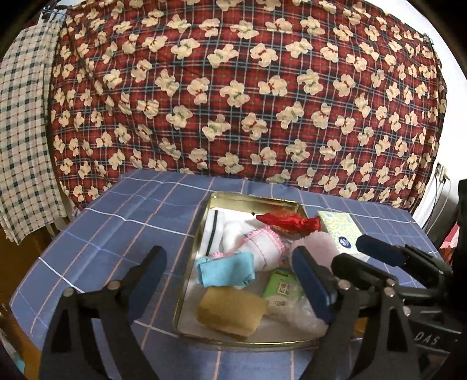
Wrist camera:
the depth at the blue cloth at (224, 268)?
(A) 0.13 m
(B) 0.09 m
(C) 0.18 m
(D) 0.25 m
(C) 0.18 m
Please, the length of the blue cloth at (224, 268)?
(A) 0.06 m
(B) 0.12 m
(A) 0.06 m
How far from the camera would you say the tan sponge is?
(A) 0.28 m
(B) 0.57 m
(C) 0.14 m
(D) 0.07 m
(C) 0.14 m
